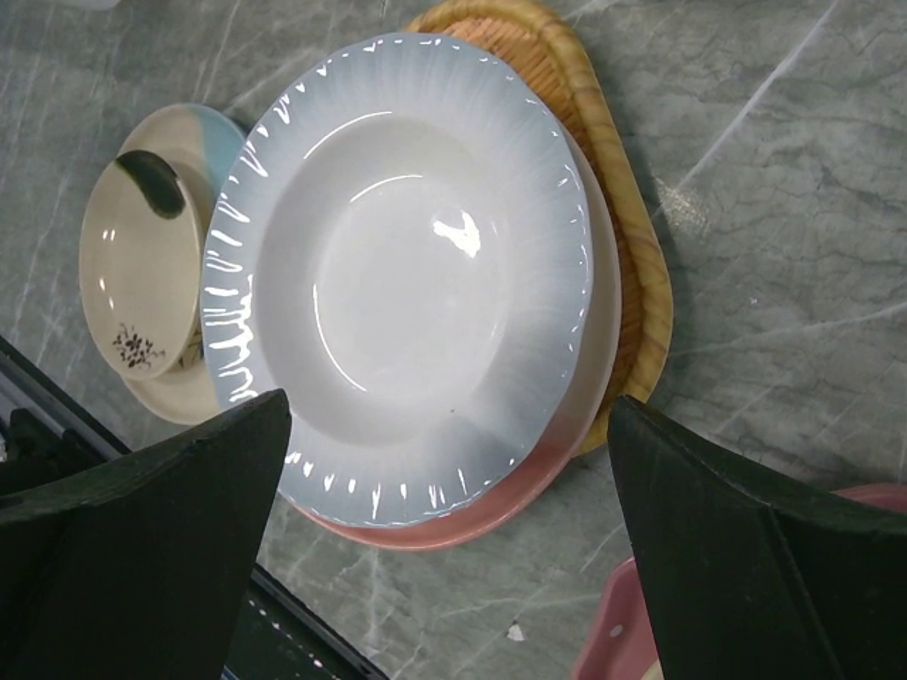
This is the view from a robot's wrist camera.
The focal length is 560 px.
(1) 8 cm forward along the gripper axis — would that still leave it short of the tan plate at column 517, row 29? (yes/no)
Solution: yes
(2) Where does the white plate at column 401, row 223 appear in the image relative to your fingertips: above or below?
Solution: above
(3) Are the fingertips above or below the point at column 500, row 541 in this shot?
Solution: above
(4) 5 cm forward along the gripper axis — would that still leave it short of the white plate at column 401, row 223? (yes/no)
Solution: yes
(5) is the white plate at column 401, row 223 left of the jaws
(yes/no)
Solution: yes
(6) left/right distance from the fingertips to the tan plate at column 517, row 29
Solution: 1.0 in to the right
